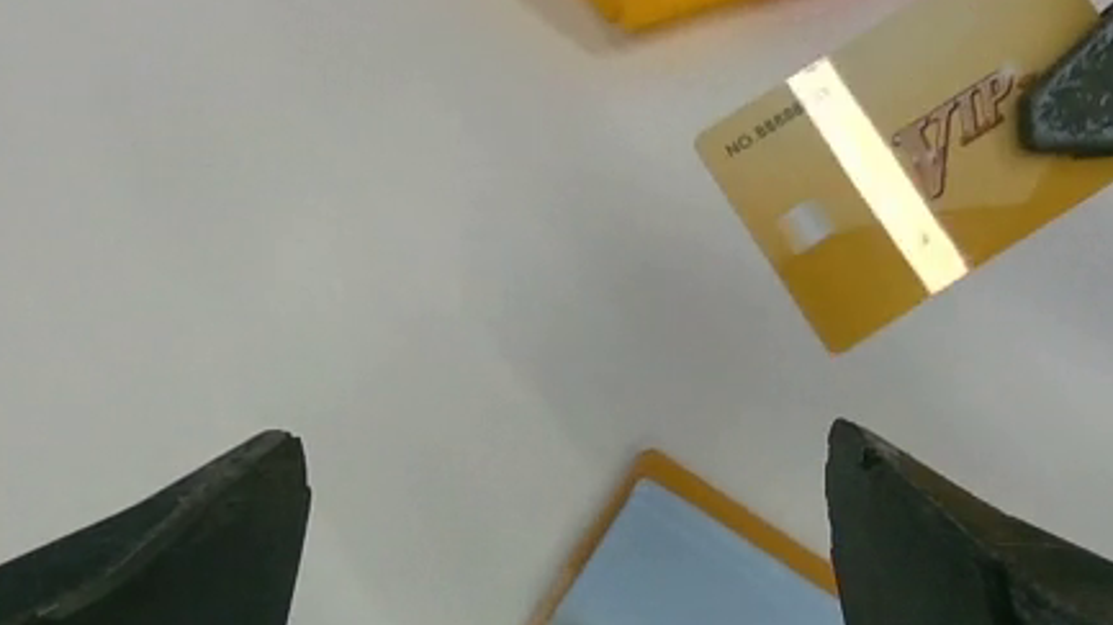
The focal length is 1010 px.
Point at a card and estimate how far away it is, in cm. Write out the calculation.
Position in the image: (877, 178)
Edges: (867, 34), (1003, 249)
Apparent span = sqrt((1003 - 867)**2 + (249 - 34)**2) = 254 px
Real span ~ 5.2 cm
Distance = focal length * real span / apparent span = 1010 * 5.2 / 254 = 20.7 cm
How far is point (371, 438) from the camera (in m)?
0.375
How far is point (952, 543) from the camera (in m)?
0.098
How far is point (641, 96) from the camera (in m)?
0.485
